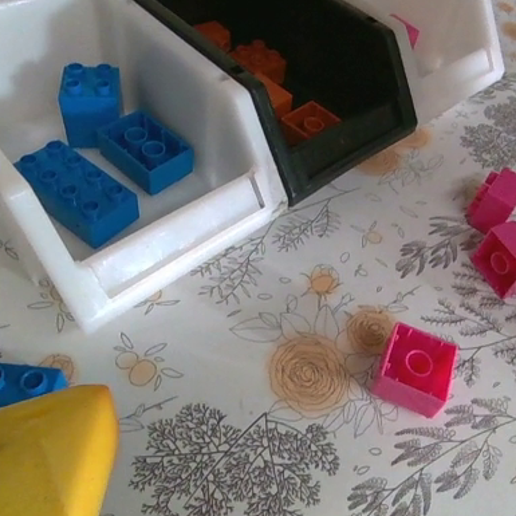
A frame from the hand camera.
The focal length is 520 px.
Prompt: With a tolerance of 0.05 metres, is the gripper pointed at the dark blue plastic brick seen at <153, 154>?
Response: no

Prompt: So how far away from us is the dark blue plastic brick seen at <153, 154> in this picture (metres)? Number only.
Response: 0.298

Prompt: In a straight line, how far is the pink lego seen at <417, 362> from the fingertips (metres)? Number only.
Response: 0.163

